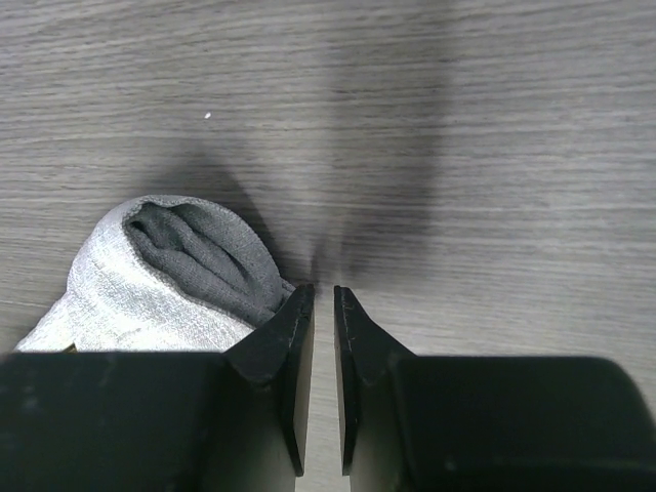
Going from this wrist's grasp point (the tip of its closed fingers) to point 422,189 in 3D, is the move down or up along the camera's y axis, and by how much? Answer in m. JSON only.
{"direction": "up", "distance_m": 0.036}

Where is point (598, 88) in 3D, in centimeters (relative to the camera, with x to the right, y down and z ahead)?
(6.8, -3.9, 10.0)

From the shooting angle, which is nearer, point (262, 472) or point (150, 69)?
point (262, 472)

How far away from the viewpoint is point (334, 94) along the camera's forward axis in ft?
0.390

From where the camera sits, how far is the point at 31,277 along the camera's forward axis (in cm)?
21.3

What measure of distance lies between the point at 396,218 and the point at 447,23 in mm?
59

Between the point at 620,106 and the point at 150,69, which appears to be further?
the point at 150,69

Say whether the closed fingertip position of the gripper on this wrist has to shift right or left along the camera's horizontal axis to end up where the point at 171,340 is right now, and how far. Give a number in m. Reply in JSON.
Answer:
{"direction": "left", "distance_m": 0.056}

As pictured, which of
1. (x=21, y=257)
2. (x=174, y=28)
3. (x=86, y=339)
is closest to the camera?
(x=174, y=28)

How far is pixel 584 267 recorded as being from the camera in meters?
0.125

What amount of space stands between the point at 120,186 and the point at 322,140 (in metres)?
0.089

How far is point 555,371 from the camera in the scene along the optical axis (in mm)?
34

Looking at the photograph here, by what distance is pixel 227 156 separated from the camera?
0.140m

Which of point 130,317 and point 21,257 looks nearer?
point 130,317

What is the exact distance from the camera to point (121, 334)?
6.16 inches

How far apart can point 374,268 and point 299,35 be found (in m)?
0.080

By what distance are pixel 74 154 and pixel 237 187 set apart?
72mm

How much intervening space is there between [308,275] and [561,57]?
10.6cm

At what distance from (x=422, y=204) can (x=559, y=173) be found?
1.55 inches

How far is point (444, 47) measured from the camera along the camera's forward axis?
10.5cm

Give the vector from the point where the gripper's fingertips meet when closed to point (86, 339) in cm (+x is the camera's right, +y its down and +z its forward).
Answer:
(-10.0, 2.2, 1.8)

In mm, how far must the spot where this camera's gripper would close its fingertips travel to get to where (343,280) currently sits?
11

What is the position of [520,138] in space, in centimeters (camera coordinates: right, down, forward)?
(5.3, -3.0, 11.1)

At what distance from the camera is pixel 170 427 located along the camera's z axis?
3.2cm

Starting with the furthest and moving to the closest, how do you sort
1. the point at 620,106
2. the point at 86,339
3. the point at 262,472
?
the point at 86,339
the point at 620,106
the point at 262,472

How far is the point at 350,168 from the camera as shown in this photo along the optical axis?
0.426 ft

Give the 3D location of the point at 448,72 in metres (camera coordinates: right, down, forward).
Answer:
(0.032, -0.047, 0.107)
